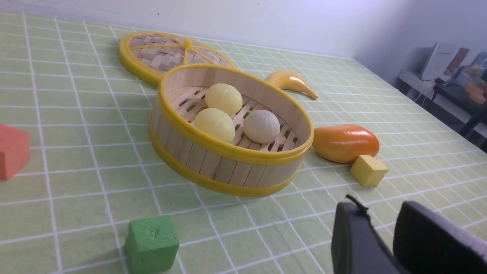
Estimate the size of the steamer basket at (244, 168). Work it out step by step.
Physical size ≈ 19.1 cm
Edges: (157, 101), (300, 162)
Size in the image = √((300 - 157)² + (162 - 101)²) = 155 px
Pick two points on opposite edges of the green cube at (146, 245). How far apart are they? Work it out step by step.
Physical size ≈ 4.8 cm
Edges: (125, 249), (178, 241)
Size in the image = √((178 - 125)² + (249 - 241)²) = 54 px
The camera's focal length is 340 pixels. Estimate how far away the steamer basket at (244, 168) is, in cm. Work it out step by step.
Distance from the camera = focal length · physical size / size in the image = 340 · 19.1 / 155 = 41.9 cm
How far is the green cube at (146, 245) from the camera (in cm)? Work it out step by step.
Distance from the camera = focal length · physical size / size in the image = 340 · 4.8 / 54 = 30.2 cm
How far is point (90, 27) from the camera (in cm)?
63.0
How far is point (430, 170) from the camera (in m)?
0.655
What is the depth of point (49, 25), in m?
0.583
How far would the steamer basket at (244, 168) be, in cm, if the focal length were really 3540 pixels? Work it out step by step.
Distance from the camera = focal length · physical size / size in the image = 3540 · 19.1 / 155 = 436.2 cm
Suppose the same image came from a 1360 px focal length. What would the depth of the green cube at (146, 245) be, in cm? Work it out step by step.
Distance from the camera = focal length · physical size / size in the image = 1360 · 4.8 / 54 = 120.9 cm
